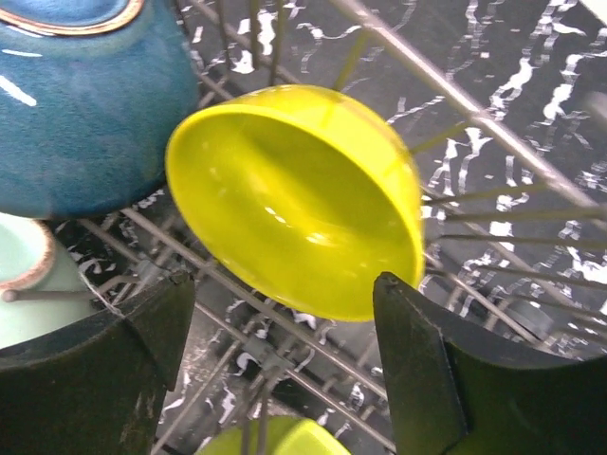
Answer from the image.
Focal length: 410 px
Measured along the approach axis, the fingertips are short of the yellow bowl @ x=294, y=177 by 66 millimetres.
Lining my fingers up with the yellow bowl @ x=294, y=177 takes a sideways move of 5 millimetres right.
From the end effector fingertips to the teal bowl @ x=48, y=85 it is 101 millimetres.
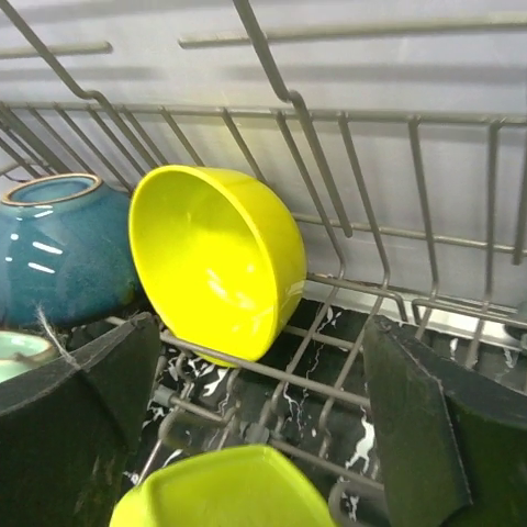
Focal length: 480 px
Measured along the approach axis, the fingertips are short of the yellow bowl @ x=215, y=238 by 121 millimetres.
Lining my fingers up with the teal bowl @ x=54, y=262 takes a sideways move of 122 millimetres left.
